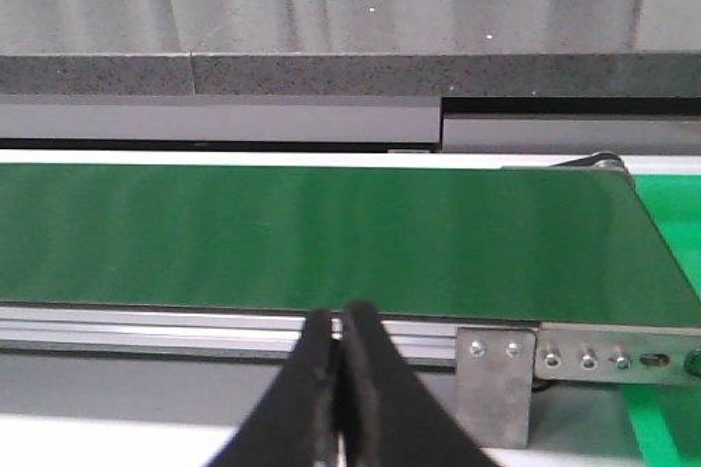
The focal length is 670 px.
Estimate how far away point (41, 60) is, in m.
0.60
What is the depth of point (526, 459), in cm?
30.9
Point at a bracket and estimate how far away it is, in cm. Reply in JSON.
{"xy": [493, 356], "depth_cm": 29.2}
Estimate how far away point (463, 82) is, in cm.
56.1
